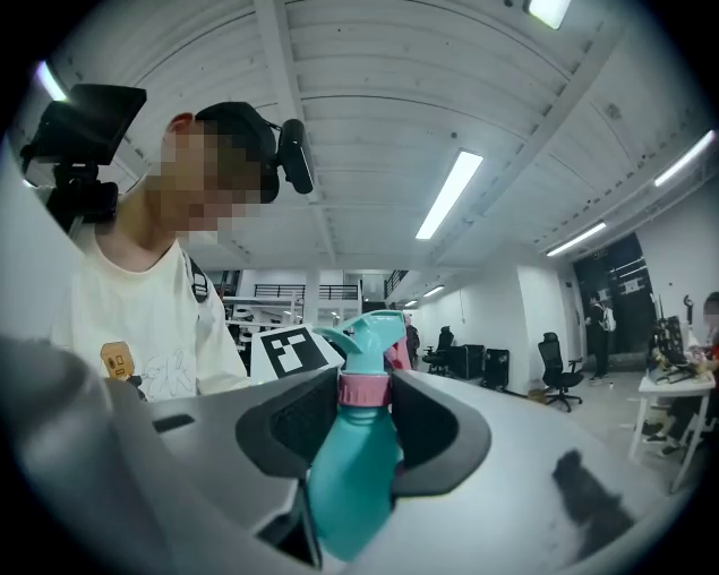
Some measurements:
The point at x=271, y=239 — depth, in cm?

301.6 centimetres.

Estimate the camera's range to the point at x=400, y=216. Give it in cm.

248.3 centimetres.

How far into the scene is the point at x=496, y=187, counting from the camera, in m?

1.647 metres.

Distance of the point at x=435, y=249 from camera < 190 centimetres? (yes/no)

No.

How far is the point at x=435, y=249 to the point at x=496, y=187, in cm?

180.6 centimetres.

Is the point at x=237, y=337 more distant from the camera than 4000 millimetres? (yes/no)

No.

